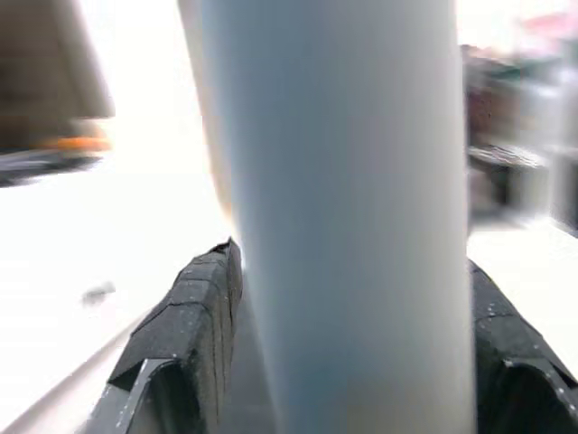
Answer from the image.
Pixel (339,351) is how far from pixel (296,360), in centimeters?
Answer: 0.8 centimetres
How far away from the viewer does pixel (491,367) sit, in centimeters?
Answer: 6.1 centimetres
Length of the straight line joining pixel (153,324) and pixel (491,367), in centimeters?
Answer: 5.9 centimetres
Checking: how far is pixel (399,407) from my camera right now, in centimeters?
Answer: 6.0 centimetres
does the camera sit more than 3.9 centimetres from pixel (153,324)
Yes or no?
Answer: yes
